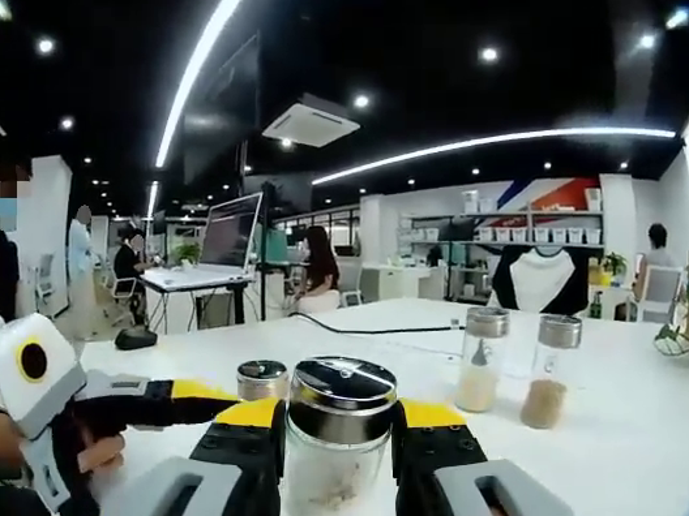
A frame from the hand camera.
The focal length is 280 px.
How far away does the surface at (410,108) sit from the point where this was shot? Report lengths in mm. 3186mm
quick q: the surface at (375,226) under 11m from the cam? yes
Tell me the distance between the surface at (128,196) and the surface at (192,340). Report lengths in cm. 666.9cm
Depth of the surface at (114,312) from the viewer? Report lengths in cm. 302.6cm
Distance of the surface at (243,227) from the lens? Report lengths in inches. 30.4in
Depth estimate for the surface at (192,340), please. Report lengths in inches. 20.0in
